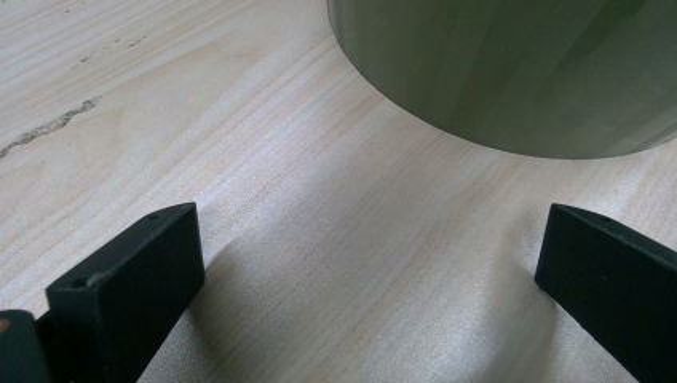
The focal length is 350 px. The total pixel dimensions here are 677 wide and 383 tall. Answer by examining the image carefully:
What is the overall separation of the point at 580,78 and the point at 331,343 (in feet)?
0.296

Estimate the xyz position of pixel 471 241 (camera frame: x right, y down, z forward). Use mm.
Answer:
(39, 15, 102)

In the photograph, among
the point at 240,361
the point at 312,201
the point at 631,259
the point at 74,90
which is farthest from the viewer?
the point at 74,90

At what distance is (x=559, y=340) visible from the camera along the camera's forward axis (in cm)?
9.0

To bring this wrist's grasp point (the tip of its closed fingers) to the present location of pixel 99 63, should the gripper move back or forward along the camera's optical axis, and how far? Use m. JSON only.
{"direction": "forward", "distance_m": 0.021}

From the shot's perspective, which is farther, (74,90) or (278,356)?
(74,90)

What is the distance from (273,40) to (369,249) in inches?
3.72

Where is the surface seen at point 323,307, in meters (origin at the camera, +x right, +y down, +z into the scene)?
(-0.004, 0.031, 0.094)

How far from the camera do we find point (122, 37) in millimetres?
141

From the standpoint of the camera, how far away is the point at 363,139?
0.389 feet

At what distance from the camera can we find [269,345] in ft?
0.293

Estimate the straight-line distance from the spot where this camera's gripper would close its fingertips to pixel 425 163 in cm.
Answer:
2.5

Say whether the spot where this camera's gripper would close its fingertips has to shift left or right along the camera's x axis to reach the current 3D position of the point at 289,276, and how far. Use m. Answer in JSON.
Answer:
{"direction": "left", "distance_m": 0.023}

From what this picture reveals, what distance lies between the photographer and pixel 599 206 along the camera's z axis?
108 mm

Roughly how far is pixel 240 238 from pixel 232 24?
0.095 m

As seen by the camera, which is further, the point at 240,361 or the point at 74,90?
the point at 74,90

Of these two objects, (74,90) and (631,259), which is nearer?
(631,259)

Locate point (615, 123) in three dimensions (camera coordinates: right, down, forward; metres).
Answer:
(0.078, -0.019, 0.097)

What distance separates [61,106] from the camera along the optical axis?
12.5 centimetres

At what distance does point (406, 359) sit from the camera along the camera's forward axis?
3.47 inches

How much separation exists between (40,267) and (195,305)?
0.156 ft

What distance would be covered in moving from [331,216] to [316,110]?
41 mm

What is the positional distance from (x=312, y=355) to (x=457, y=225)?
5.5cm

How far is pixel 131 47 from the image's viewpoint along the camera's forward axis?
139 millimetres

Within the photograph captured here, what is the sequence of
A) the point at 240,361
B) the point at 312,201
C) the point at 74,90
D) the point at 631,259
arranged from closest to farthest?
the point at 631,259
the point at 240,361
the point at 312,201
the point at 74,90

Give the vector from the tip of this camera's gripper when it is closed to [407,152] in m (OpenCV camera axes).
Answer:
(0.014, -0.021, 0.003)

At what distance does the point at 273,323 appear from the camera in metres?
0.092
